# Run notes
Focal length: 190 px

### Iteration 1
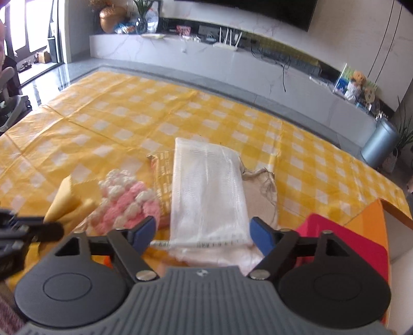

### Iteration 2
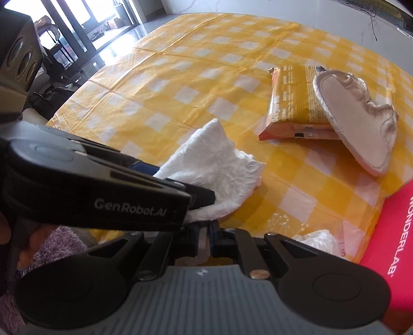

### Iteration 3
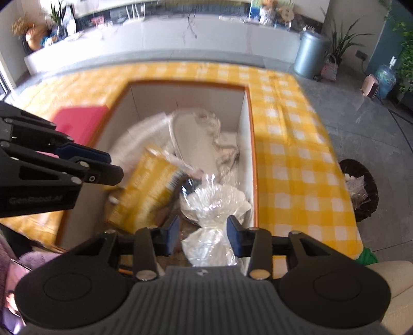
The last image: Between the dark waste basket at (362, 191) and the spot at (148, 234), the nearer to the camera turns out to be the spot at (148, 234).
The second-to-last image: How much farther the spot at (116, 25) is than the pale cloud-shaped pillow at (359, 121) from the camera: 184.5 cm.
